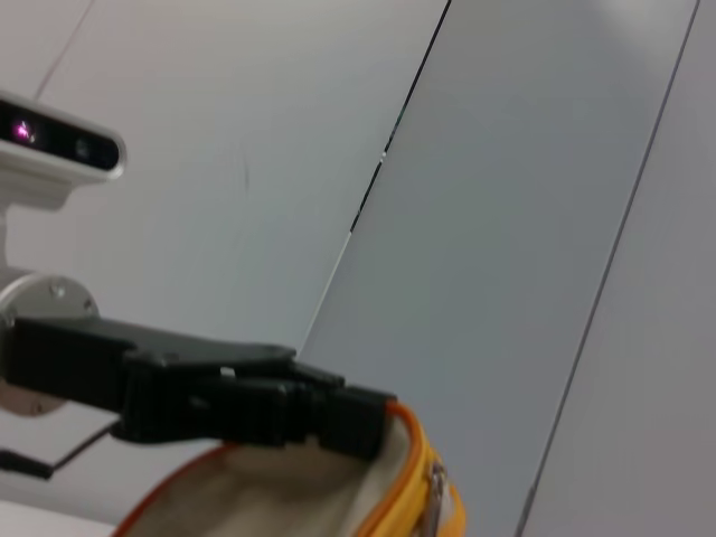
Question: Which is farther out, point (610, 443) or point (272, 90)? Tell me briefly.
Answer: Looks like point (272, 90).

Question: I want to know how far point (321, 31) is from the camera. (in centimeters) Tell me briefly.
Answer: Depth: 86.0 cm.

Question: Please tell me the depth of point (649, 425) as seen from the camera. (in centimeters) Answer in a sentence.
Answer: That's 51.9 cm.

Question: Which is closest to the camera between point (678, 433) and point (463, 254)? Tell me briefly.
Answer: Going with point (678, 433).

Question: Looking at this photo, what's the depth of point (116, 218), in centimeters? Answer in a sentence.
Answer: The depth is 74.2 cm.

